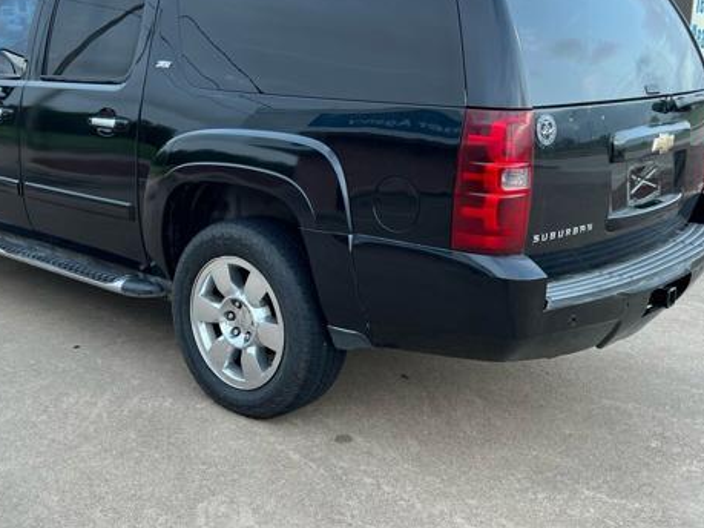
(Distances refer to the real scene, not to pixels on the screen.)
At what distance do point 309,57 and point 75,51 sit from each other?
158cm

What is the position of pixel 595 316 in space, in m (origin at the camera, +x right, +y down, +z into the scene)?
(0.86, 0.19, 3.17)

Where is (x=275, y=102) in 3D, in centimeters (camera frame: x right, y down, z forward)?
(-30, -63, 340)

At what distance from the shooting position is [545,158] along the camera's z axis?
2948mm

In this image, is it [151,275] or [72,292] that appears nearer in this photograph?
[151,275]

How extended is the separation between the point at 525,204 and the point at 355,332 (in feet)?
2.72

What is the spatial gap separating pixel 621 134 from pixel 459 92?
2.30 ft

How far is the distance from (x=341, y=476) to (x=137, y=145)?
1735 millimetres

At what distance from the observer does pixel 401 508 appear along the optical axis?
10.2 ft

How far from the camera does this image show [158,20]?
393 cm

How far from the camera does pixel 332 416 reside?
381 cm

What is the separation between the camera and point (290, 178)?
331 centimetres

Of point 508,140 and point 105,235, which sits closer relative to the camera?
point 508,140

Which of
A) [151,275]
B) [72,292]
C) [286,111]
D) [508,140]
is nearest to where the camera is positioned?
[508,140]

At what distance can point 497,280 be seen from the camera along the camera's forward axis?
290cm

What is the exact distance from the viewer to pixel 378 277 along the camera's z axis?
316 centimetres

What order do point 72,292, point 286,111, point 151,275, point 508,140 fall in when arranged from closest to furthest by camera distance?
point 508,140, point 286,111, point 151,275, point 72,292

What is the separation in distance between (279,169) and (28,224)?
2.03 m

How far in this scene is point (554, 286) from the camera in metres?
3.08

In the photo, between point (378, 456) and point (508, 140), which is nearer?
point (508, 140)

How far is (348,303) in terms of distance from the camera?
328 cm

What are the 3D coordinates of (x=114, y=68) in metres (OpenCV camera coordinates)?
(-1.13, -0.93, 4.09)

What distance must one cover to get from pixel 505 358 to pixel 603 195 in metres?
0.69
